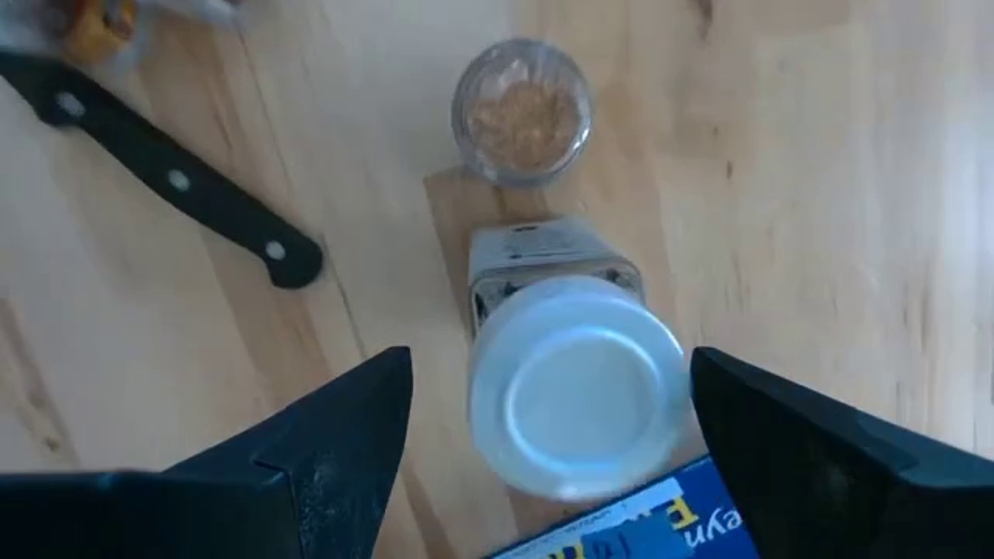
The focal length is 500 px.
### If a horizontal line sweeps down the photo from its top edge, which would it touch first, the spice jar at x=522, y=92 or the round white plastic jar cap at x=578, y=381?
the spice jar

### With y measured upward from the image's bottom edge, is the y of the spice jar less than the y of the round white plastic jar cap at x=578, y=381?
no

